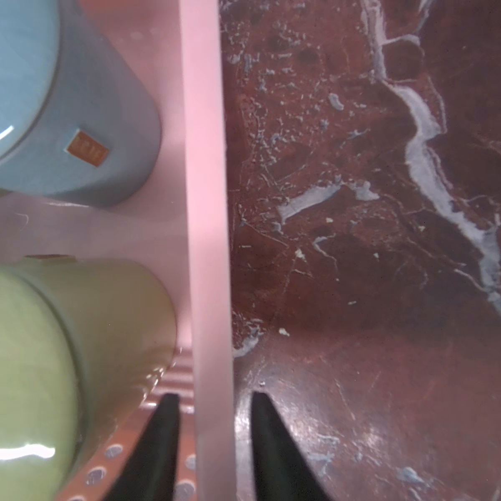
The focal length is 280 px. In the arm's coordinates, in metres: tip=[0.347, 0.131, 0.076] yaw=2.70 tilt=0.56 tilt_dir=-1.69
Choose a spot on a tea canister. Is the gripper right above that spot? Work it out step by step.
Tea canister: at (1, 96)
Going straight down, the gripper lands at: (214, 407)
Error right in the image ≈ -0.059 m
Error up in the image ≈ 0.092 m
Image right, in the arm's axes = (cos(yaw), sin(yaw)) = (cos(2.70), sin(2.70)) = (-0.904, 0.427)
Image up, in the arm's axes = (-sin(yaw), cos(yaw)) = (-0.427, -0.904)
Move = error right × image right + error up × image up = -0.059 × (-0.904, 0.427) + 0.092 × (-0.427, -0.904) = (0.014, -0.108) m
Goal = tip + move = (0.347, 0.131) + (0.014, -0.108) = (0.361, 0.023) m
Distance to move = √(0.014² + (-0.108)²) = 0.109 m
Lined up (within 0.02 m)? 0.109 ≥ 0.02, so no
